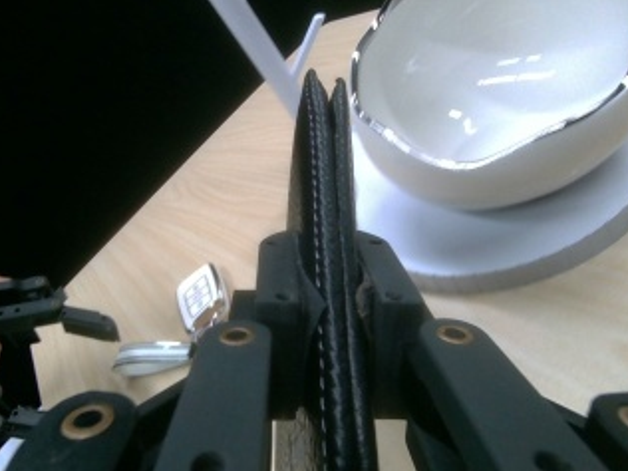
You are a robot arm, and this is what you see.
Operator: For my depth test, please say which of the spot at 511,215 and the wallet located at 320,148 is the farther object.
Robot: The spot at 511,215.
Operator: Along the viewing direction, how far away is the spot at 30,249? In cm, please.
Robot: 64 cm.
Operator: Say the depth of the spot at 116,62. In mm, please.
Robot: 687 mm.
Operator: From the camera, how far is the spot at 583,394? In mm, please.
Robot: 174 mm.
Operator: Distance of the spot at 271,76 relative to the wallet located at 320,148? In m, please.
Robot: 0.24 m.
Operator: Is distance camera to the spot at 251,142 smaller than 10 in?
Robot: No.
